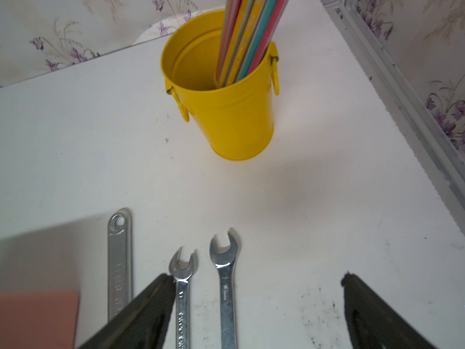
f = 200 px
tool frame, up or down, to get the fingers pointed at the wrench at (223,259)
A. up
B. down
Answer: B
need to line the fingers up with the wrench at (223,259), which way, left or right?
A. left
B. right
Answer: A
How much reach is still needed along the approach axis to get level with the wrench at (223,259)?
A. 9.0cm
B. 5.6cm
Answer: A
